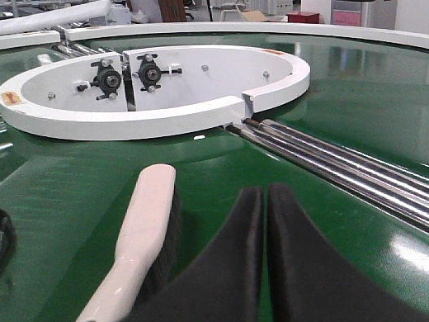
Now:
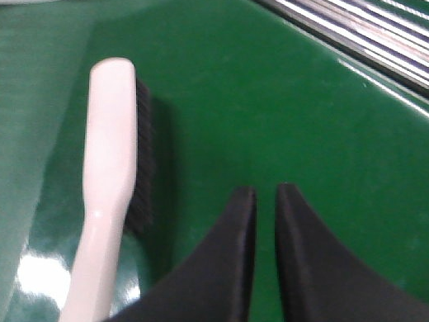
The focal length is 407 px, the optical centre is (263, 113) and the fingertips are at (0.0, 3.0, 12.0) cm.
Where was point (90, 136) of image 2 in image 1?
[130, 210]
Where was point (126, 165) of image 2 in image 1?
[157, 230]
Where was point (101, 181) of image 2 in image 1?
[134, 238]
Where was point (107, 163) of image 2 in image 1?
[141, 227]
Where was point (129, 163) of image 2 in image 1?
[160, 229]
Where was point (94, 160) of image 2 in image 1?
[130, 224]
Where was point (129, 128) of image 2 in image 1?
[164, 208]
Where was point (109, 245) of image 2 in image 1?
[132, 281]
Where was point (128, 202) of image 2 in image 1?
[153, 257]
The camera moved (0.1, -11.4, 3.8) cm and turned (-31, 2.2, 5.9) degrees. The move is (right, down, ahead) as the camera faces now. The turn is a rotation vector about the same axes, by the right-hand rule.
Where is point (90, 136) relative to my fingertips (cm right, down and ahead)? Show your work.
In image 1: (130, 210)
Lens distortion: small
Corrected for the turn = (130, 210) rotated by (31, -2.2, -5.9) degrees = (110, -1)
Disparity in y = -1 - 136 = -137 px
Pixels from centre = -1 - 113 = -114 px
Depth = (focal length * move down - pixels from centre * move ahead) / disparity = (407 * (-11.4) - (-114) * 3.8) / (-137) = (-4639.8 - (-433.2)) / (-137) = -4206.6 / (-137) = 30.7 cm
Right of the camera = (x - centre x) * depth / focal length = (90 - 263) * 30.7 / 407 = -13.0 cm
Down from the camera = (y - centre y) * depth / focal length = (136 - 113) * 30.7 / 407 = 1.7 cm
Offset = (right, down, depth) - fingertips = (-13.0, 1.7, 30.7) - (0.0, 3.0, 12.0) = (-13.0, -1.3, 18.7) cm
Would the fingertips close on that exact spot? no
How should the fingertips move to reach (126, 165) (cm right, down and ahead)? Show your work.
In image 1: (157, 230)
Lens distortion: small
Corrected for the turn = (157, 230) rotated by (31, -2.2, -5.9) degrees = (142, 16)
Disparity in y = 16 - 165 = -149 px
Pixels from centre = 16 - 113 = -97 px
Depth = (focal length * move down - pixels from centre * move ahead) / disparity = (407 * (-11.4) - (-97) * 3.8) / (-149) = (-4639.8 - (-368.6)) / (-149) = -4271.2 / (-149) = 28.7 cm
Right of the camera = (x - centre x) * depth / focal length = (126 - 263) * 28.7 / 407 = -9.7 cm
Down from the camera = (y - centre y) * depth / focal length = (165 - 113) * 28.7 / 407 = 3.7 cm
Offset = (right, down, depth) - fingertips = (-9.7, 3.7, 28.7) - (0.0, 3.0, 12.0) = (-9.7, 0.7, 16.7) cm
Would the fingertips close on that exact spot? no
